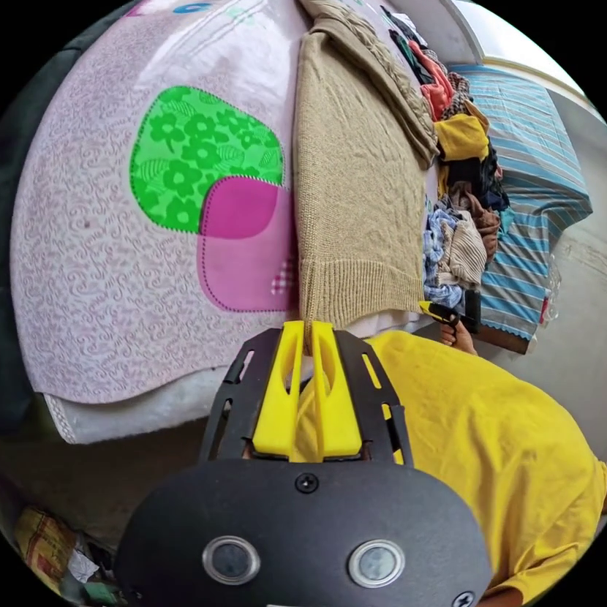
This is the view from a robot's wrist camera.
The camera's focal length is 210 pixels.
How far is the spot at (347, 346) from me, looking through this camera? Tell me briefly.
Close to 103 mm.

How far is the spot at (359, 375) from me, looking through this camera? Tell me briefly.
Close to 85 mm.

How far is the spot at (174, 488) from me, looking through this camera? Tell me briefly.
Close to 35 mm.

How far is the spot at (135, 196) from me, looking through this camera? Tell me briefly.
Close to 93 mm.

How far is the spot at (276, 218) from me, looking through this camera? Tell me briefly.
Close to 187 mm.

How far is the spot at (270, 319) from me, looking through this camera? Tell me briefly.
Close to 202 mm.

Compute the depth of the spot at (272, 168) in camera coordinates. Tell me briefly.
Depth: 172 mm.

